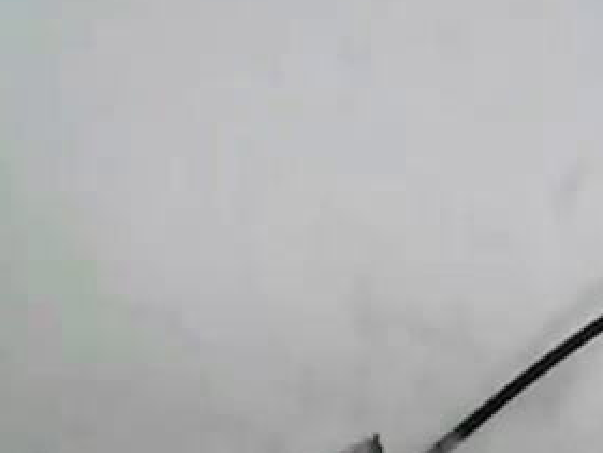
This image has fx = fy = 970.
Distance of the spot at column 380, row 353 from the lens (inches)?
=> 8 in.
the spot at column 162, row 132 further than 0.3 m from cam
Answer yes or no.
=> No.
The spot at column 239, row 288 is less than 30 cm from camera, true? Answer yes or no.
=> Yes.
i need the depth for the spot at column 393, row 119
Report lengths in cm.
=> 23 cm.
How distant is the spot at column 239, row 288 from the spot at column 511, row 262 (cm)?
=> 6 cm.
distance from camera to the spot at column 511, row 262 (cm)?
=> 21 cm.
